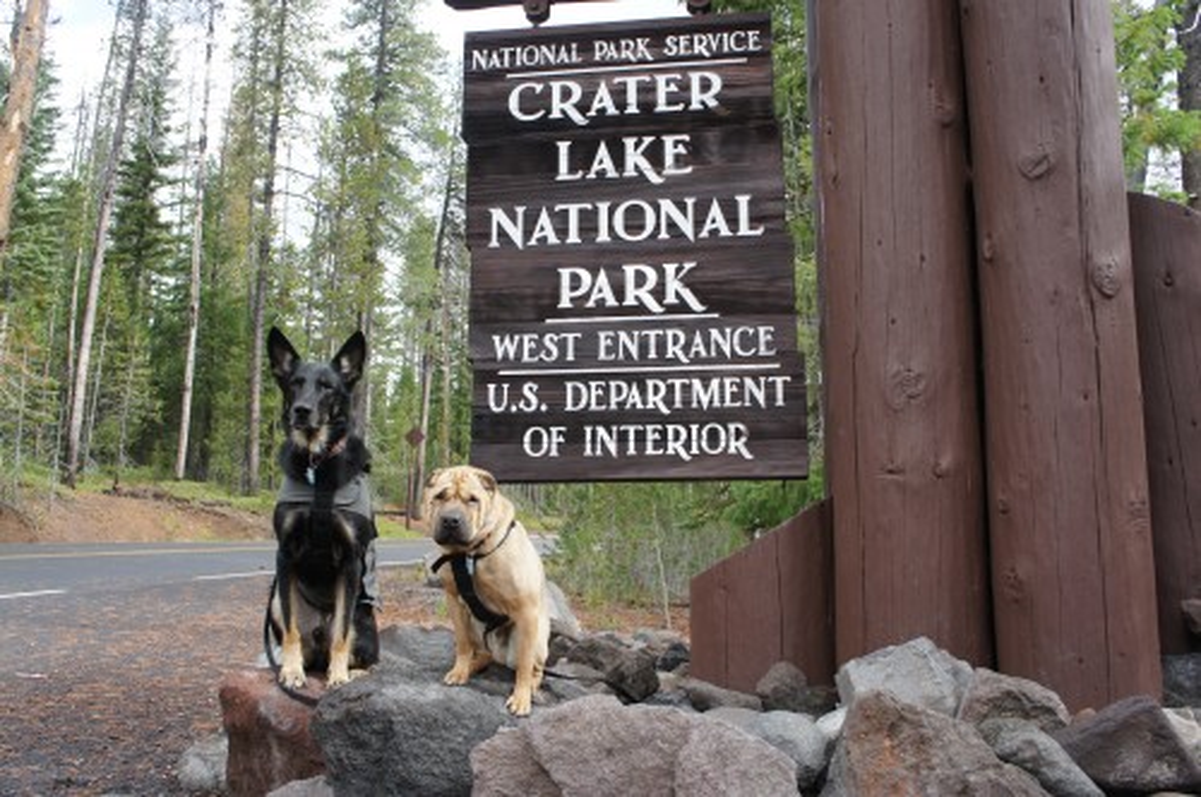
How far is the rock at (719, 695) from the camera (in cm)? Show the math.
Opposite edges: (677, 684), (762, 709)
Real size ≈ 33.2 cm
Apparent size = √((762 - 677)² + (709 - 684)²) = 89 px
Focal length ≈ 950 px
Depth = focal length · real size / apparent size = 950 · 33.2 / 89 = 354.4 cm
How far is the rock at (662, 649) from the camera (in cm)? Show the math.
Opposite edges: (635, 640), (688, 641)
Real size ≈ 25.8 cm
Apparent size = √((688 - 635)² + (641 - 640)²) = 53 px
Depth = focal length · real size / apparent size = 950 · 25.8 / 53 = 462.5 cm
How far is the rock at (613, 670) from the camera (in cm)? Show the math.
Opposite edges: (552, 641), (659, 688)
Real size ≈ 44.8 cm
Apparent size = √((659 - 552)² + (688 - 641)²) = 117 px
Depth = focal length · real size / apparent size = 950 · 44.8 / 117 = 363.8 cm
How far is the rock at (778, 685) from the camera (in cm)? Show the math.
Opposite edges: (755, 686), (808, 687)
Real size ≈ 20.2 cm
Apparent size = √((808 - 755)² + (687 - 686)²) = 53 px
Depth = focal length · real size / apparent size = 950 · 20.2 / 53 = 362.1 cm
